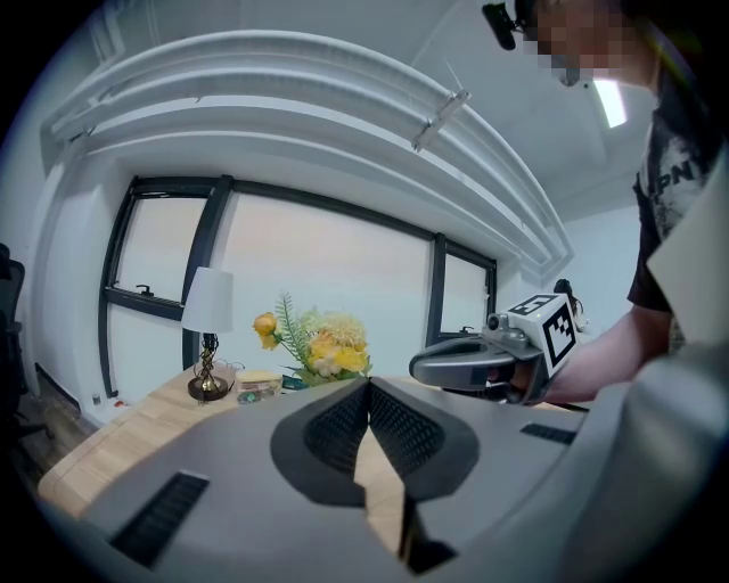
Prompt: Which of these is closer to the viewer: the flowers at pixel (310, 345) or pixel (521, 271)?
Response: the flowers at pixel (310, 345)

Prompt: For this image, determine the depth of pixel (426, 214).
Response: approximately 43.2 inches

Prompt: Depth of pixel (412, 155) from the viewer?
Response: approximately 32.9 inches

